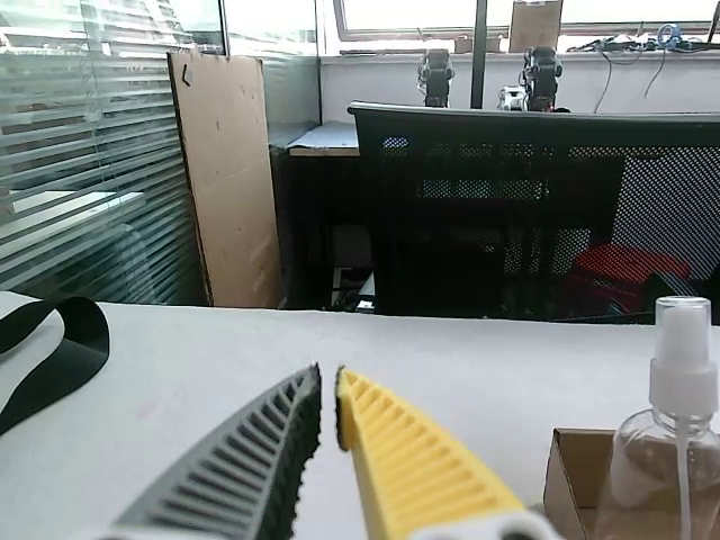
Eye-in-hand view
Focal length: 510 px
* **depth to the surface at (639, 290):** 676 millimetres
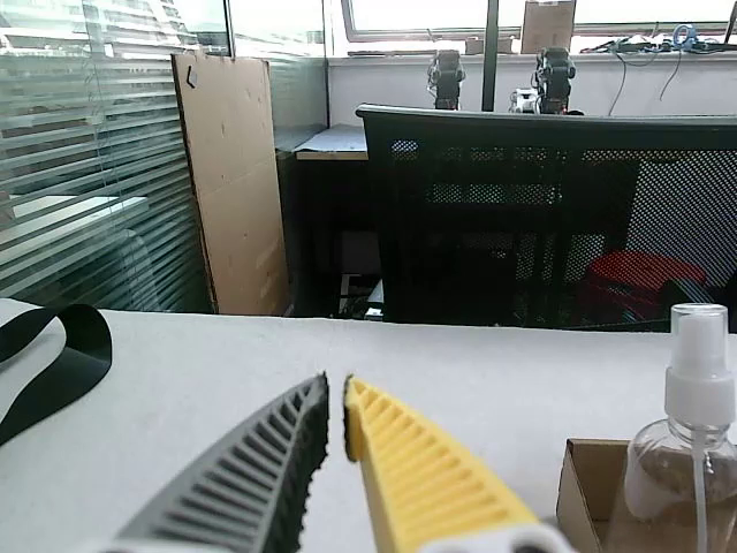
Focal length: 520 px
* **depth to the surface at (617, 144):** 592 millimetres
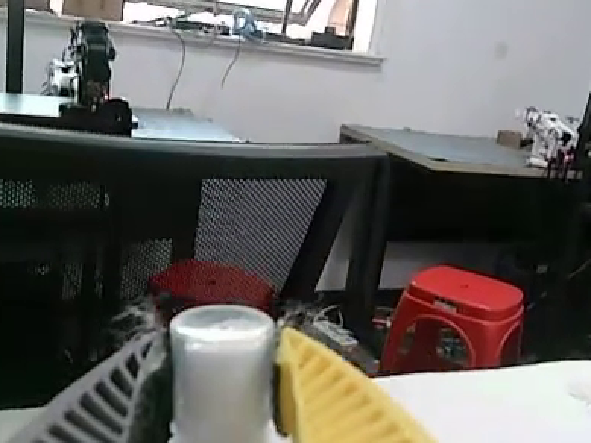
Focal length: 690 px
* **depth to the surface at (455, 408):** 526 millimetres
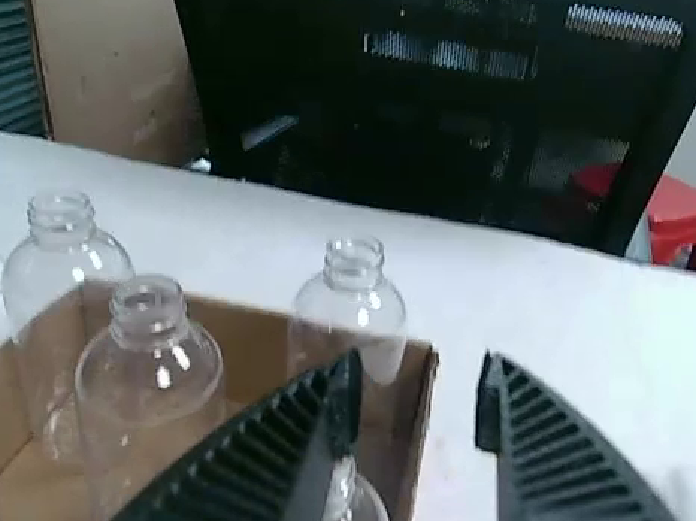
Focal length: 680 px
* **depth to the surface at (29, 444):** 289 millimetres
